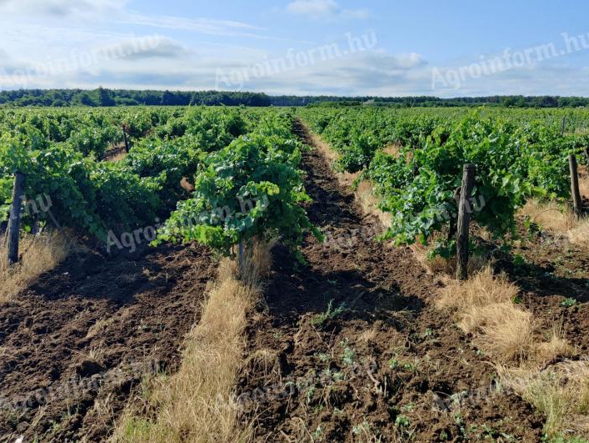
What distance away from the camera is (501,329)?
4.38 meters

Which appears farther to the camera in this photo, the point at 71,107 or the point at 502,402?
the point at 71,107

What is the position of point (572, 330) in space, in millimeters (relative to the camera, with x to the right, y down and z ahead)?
(2882, 1130, 4475)

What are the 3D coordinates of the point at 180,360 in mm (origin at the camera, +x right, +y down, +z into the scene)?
(-1162, 1417, 4411)

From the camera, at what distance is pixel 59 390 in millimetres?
3971

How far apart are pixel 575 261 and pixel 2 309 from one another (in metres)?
7.94

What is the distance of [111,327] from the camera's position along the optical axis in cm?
507

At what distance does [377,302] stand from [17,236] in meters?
5.53

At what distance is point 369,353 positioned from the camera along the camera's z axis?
4.34 m

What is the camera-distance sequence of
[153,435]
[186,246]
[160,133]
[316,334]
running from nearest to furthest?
[153,435] < [316,334] < [186,246] < [160,133]

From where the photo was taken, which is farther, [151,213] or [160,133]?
[160,133]

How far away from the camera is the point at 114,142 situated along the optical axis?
22.4 m

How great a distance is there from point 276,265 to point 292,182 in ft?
4.34

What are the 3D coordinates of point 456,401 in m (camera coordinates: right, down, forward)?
(1.35, 1.51, 3.61)

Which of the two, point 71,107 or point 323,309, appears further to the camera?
point 71,107

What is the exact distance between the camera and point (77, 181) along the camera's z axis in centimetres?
774

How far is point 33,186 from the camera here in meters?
7.13

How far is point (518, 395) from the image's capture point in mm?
3628

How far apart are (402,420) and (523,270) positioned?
12.2 ft

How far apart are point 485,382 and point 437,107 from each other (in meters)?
74.5

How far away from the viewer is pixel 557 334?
4.38 metres

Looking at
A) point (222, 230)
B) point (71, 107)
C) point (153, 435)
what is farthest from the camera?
point (71, 107)

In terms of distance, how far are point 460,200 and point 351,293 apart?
1877 mm
